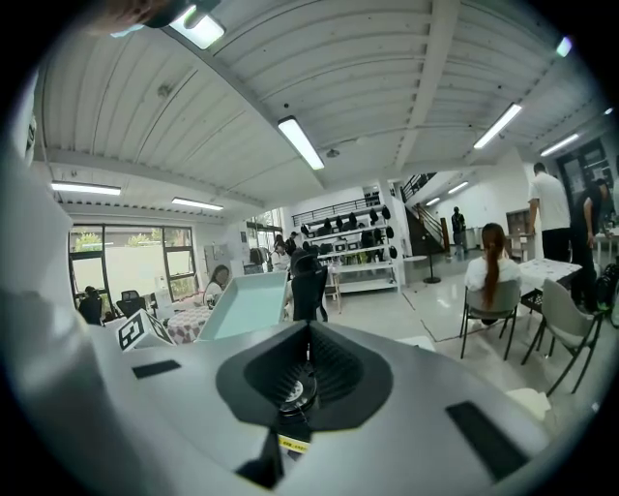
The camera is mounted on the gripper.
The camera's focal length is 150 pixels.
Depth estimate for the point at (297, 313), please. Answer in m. 1.170
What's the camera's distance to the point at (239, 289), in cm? 38.0
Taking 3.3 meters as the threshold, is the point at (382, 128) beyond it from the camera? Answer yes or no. No
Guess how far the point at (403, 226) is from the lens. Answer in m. 3.685
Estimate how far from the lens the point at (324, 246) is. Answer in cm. 330.9
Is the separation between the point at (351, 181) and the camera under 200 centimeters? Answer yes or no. No
